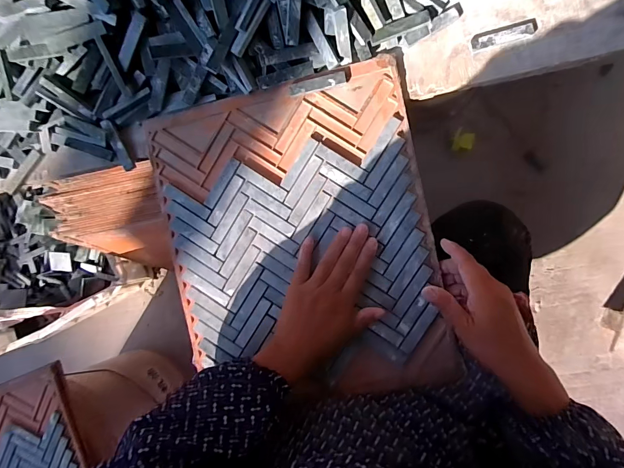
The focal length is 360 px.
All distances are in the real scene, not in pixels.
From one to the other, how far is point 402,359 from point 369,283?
0.303 ft

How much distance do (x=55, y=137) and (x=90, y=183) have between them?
0.189 m

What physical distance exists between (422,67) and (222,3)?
22.0 cm

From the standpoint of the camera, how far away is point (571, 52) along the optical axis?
0.360 meters

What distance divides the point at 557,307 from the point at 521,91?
0.478m

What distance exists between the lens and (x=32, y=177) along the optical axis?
0.444 meters

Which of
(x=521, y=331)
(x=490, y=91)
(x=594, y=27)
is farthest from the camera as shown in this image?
(x=490, y=91)

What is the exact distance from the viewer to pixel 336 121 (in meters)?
0.408

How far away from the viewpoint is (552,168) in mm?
791

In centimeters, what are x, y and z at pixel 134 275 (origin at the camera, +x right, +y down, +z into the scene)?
(-41.7, 9.9, 86.8)

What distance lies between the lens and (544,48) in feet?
1.209

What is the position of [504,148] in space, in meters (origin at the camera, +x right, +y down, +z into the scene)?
(0.435, -0.192, 0.802)

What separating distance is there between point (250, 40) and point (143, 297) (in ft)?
2.377

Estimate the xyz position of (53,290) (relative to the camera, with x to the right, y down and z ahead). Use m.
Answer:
(-0.582, 0.129, 0.839)

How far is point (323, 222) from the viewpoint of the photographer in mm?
411

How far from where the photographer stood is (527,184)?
31.32 inches

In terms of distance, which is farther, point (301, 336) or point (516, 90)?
point (516, 90)

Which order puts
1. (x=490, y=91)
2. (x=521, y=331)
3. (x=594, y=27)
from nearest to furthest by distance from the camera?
1. (x=521, y=331)
2. (x=594, y=27)
3. (x=490, y=91)

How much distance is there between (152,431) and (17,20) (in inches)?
16.12

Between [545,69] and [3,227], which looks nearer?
[545,69]

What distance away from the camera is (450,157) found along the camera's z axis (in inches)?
31.74

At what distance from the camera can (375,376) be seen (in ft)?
1.322

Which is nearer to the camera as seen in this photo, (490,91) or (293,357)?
(293,357)
